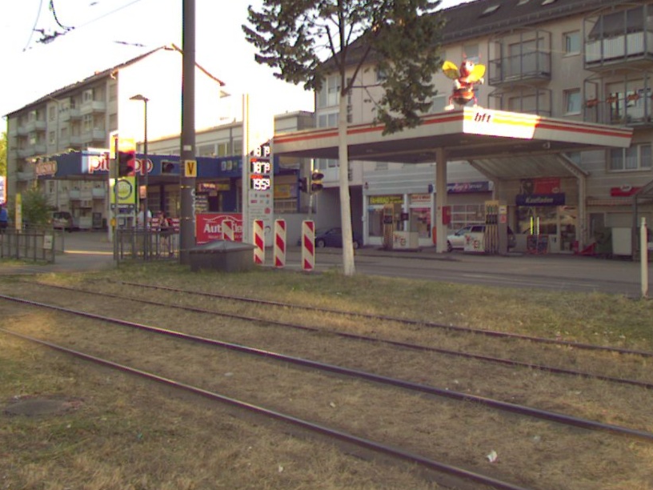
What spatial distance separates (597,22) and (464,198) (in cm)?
1226

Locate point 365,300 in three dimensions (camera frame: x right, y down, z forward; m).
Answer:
(0.63, 0.86, 13.00)

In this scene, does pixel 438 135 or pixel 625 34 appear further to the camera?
pixel 625 34

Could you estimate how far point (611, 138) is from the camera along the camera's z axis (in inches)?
1340

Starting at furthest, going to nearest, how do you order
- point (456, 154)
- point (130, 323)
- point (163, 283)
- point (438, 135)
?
point (456, 154), point (438, 135), point (163, 283), point (130, 323)

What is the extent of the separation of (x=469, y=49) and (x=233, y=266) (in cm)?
3151

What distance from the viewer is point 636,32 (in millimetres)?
36206

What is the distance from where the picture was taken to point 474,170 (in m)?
45.2

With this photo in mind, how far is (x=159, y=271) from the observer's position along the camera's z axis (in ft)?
62.7

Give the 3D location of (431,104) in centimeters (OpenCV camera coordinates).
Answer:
(198, -257, 1492)

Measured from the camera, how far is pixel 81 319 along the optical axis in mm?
11012

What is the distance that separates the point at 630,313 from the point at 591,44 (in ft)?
99.1

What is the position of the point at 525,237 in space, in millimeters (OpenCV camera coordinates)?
(10672, -437, 43235)

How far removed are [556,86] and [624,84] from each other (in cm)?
466

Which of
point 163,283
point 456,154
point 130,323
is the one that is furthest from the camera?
point 456,154

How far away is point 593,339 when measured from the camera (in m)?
9.32

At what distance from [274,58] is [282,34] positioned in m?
0.54

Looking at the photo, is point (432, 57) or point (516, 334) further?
point (432, 57)

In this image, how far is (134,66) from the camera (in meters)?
76.1

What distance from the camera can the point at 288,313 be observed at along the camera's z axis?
39.2ft

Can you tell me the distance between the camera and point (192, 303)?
13.3 metres

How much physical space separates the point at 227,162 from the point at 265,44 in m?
45.0

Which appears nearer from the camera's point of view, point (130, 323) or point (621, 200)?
point (130, 323)
